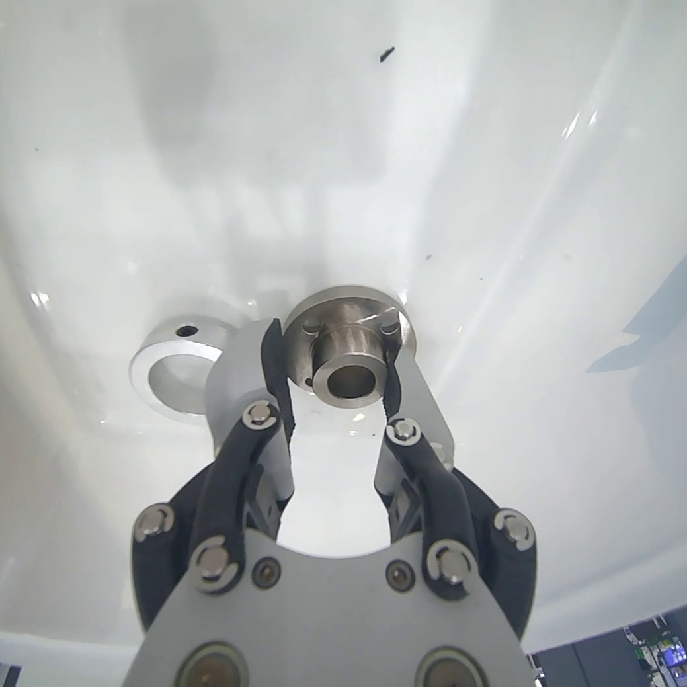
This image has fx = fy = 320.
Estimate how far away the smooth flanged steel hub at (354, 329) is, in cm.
12.1
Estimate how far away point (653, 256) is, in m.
0.117
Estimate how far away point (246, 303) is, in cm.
12.1
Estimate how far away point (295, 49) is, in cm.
7.4
